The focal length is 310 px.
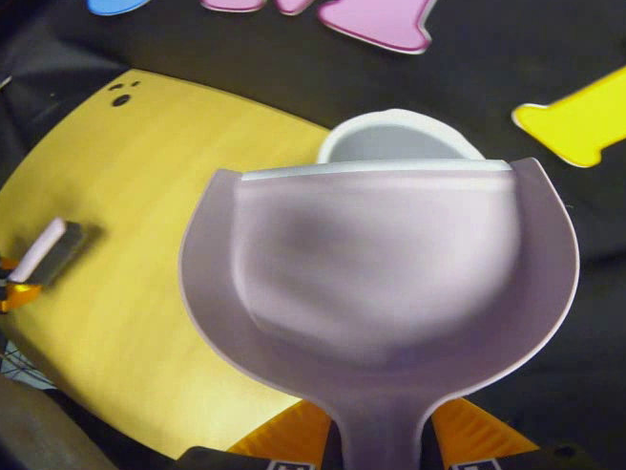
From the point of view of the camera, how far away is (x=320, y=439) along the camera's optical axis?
86mm

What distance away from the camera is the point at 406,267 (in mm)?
162

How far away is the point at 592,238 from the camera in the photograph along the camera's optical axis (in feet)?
1.331

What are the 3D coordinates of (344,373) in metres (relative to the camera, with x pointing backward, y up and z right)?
(-0.142, -0.081, 0.013)

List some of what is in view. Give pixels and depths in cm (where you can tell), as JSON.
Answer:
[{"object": "table", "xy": [150, 285], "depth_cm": 40.8}, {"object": "garbage bin", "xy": [393, 132]}, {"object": "broom", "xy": [45, 251]}]

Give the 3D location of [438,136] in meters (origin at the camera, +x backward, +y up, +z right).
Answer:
(-0.344, 0.145, 0.151)

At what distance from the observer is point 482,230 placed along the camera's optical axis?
0.156 m

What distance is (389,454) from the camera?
0.078 m

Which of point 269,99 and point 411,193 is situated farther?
point 269,99

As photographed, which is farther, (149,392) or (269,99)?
(269,99)

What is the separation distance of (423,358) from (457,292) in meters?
0.046

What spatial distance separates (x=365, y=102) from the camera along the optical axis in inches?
17.44

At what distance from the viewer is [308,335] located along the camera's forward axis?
0.522ft

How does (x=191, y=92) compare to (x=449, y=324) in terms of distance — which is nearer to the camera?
(x=449, y=324)

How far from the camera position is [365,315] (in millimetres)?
158

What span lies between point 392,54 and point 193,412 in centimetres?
61.6

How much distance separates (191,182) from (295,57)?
28.3 cm

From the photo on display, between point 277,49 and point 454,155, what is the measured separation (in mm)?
337
